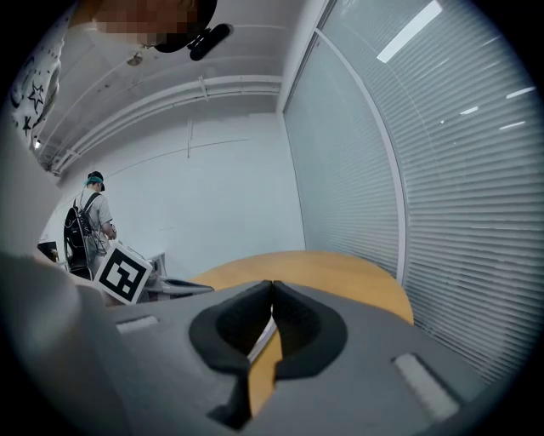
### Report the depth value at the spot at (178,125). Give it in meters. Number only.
1.50

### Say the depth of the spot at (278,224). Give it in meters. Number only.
1.69

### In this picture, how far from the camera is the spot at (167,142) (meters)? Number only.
1.48

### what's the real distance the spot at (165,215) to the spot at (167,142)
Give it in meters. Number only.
1.14

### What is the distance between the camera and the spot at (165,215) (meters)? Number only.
1.51

